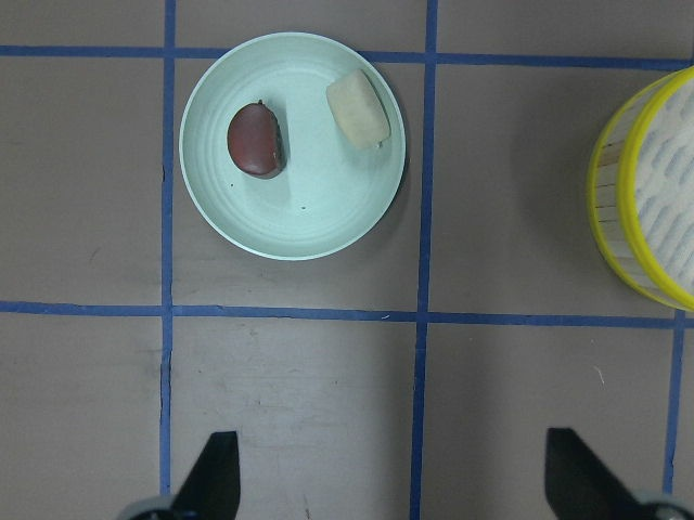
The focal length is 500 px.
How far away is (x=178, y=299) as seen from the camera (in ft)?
1.564

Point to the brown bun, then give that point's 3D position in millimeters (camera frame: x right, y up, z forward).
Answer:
(256, 140), at (-81, 101, 425)

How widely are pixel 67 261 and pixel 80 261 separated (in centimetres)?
1.3

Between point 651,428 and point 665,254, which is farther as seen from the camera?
point 651,428

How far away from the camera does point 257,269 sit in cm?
47.4

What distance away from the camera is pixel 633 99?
0.450 meters

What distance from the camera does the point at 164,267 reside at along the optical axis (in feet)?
1.559

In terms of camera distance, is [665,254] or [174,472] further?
[174,472]

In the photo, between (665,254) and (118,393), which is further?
(118,393)

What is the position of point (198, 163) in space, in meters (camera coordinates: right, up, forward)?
(-0.139, 0.088, 0.457)

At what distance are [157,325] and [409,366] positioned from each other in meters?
0.243

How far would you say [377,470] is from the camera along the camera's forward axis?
0.482 meters

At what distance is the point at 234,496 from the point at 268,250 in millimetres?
323

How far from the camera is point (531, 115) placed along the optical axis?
0.464m

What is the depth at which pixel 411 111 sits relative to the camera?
0.465m

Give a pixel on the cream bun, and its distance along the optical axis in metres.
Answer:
(359, 108), 0.426 metres

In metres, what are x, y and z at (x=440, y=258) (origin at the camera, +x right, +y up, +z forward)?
(0.084, 0.001, 0.472)

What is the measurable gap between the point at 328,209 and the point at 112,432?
11.80 inches

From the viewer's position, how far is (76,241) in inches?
18.69

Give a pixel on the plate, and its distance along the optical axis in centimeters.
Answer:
(313, 234), 46.6 centimeters
